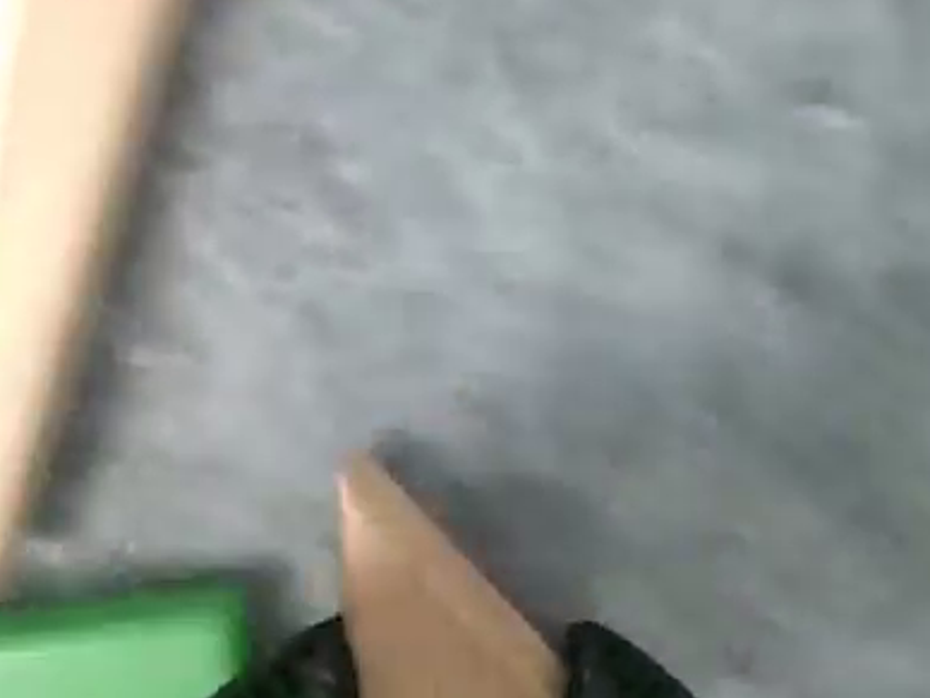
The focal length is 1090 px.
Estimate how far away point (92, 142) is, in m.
0.089
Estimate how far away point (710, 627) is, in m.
0.122
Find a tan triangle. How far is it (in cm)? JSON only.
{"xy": [403, 562], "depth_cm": 10.9}
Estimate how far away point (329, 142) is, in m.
0.100
